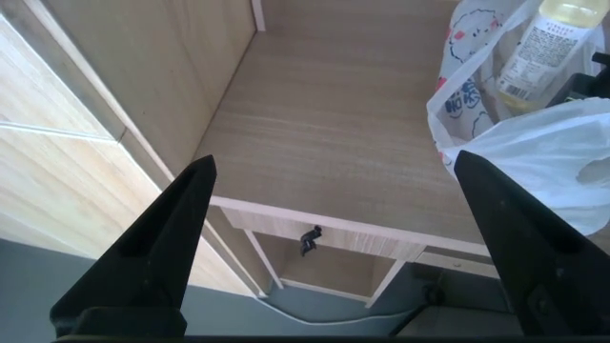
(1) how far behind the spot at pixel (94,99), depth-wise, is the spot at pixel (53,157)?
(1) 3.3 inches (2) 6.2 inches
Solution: (1)
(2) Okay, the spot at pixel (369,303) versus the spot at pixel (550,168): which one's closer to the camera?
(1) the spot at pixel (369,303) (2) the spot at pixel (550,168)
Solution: (2)
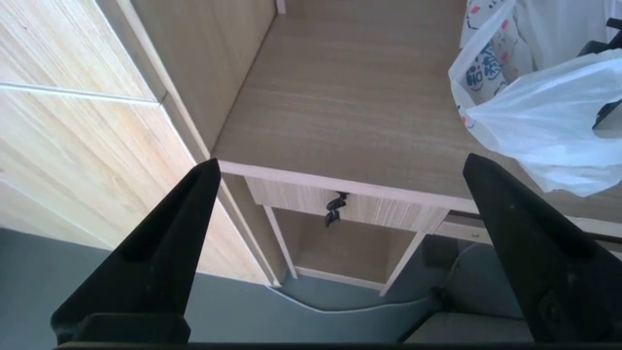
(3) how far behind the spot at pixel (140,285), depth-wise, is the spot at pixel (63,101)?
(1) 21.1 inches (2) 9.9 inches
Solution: (2)
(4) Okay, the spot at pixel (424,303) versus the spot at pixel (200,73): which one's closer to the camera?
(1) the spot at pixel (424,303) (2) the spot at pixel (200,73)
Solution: (2)
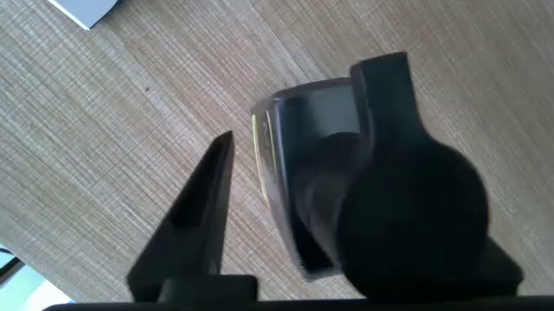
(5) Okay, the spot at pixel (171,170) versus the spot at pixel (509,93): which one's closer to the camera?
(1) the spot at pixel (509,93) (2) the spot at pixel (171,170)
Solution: (2)
